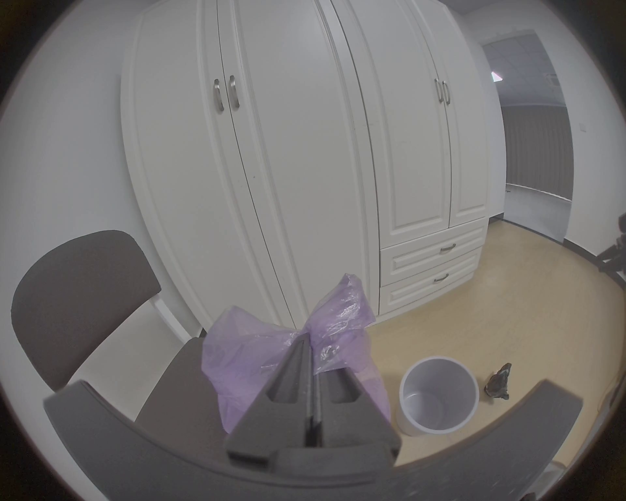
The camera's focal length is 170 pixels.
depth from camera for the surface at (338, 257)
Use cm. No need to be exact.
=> The camera sees the surface at (338, 257) at a depth of 61 centimetres.
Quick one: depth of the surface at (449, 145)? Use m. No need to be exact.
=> Looking through the camera, the surface at (449, 145) is about 0.51 metres away.
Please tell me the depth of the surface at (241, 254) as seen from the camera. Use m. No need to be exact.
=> Relative to the camera, the surface at (241, 254) sits at a depth of 0.53 metres.
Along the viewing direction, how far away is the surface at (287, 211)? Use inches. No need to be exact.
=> The estimated depth of the surface at (287, 211) from the camera is 20 inches.
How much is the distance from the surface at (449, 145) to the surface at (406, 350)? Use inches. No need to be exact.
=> Straight-line distance, the surface at (449, 145) to the surface at (406, 350): 36 inches.
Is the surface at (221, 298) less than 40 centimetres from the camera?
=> No
